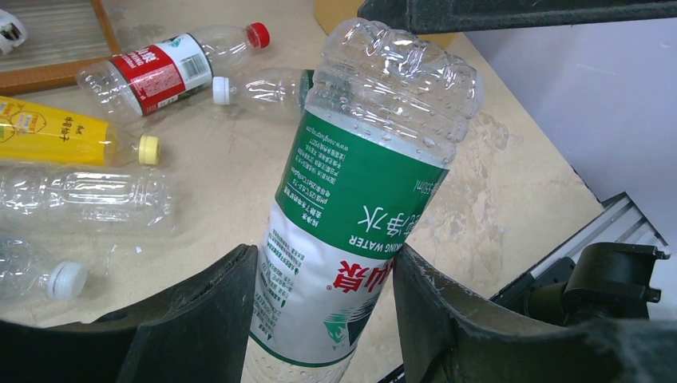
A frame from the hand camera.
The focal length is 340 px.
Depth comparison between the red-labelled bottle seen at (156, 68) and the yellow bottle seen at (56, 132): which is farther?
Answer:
The red-labelled bottle.
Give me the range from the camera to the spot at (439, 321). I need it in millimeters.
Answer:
About 75 millimeters.
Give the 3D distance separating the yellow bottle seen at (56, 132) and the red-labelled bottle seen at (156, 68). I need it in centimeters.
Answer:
About 11.3 centimeters.
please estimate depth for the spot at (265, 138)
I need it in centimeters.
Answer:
About 43.5 centimeters.
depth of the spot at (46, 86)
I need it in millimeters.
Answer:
About 375 millimeters.
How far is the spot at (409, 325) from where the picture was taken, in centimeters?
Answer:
About 10.5 centimeters.
